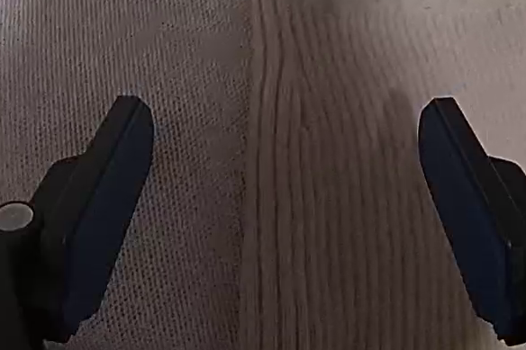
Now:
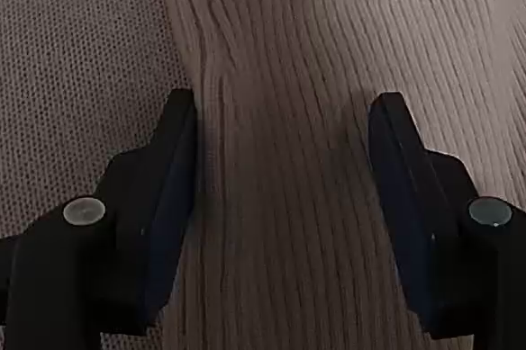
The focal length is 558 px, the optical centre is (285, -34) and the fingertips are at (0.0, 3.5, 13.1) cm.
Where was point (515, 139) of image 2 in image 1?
out of view
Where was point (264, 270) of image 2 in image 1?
[338, 257]
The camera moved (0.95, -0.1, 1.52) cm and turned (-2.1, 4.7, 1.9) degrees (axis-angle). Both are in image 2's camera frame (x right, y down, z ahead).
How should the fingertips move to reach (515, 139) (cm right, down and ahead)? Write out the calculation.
Match in image 1: out of view, so can't triangulate
Estimated depth ≈ 13.6 cm
Right of the camera ≈ 6.2 cm
Down from the camera ≈ 4.7 cm
Offset = (right, down, depth) - fingertips = (6.2, 4.7, 13.6) - (0.0, 3.5, 13.1) = (6.2, 1.2, 0.5) cm
Between the fingers? no
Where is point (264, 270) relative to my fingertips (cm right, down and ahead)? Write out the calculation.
Match in image 1: (338, 257)
Lens distortion: significant, but it mostly cancels in the depth
Corrected for the turn = (338, 257) rotated by (2.1, -4.7, -1.9) degrees = (301, 229)
Disparity in y = 229 - 270 = -41 px
Pixels from centre = 229 - (-34) = 263 px
Depth = (focal length * move down - pixels from centre * move ahead) / disparity = (558 * (-0.1) - 263 * 1.52) / (-41) = (-55.8 - 399.76) / (-41) = -455.56 / (-41) = 11.1 cm
Right of the camera ≈ -0.5 cm
Down from the camera ≈ 6.8 cm
Offset = (right, down, depth) - fingertips = (-0.5, 6.8, 11.1) - (0.0, 3.5, 13.1) = (-0.5, 3.3, -2.0) cm
Between the fingers? no
